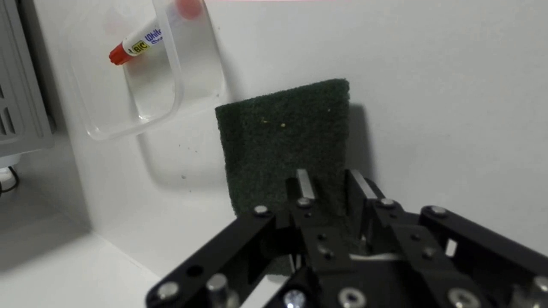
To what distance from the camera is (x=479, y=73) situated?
149 millimetres

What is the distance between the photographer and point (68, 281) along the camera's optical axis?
1.411ft

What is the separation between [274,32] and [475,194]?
15.4 centimetres

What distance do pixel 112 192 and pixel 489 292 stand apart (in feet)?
1.481

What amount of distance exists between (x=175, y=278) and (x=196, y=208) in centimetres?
24.3

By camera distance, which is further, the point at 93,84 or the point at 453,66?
the point at 93,84

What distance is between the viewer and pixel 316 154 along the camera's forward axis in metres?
0.174

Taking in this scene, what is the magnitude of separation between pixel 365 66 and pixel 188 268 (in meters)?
0.144

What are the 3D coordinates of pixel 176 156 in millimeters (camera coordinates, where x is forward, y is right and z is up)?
(321, -102, -1)

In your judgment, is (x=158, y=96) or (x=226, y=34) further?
(x=158, y=96)

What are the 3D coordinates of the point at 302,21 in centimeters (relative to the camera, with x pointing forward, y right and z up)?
(19.5, 1.7, 8.4)

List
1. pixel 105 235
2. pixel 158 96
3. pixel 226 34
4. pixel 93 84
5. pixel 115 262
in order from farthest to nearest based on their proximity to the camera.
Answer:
pixel 105 235 > pixel 115 262 > pixel 93 84 > pixel 158 96 > pixel 226 34

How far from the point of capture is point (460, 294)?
2.96 inches

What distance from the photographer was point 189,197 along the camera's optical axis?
32.7 cm

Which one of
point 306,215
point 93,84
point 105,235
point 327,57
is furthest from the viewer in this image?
point 105,235

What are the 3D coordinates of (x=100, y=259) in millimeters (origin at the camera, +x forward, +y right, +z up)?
(467, -261, -156)

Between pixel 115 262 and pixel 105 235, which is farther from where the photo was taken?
pixel 105 235

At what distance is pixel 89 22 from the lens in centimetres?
35.0

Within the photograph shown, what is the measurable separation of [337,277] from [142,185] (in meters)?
0.350

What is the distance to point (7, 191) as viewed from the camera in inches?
28.98

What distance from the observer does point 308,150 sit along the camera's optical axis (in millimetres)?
175

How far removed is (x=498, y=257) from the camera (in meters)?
0.100

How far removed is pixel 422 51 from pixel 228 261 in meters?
0.140
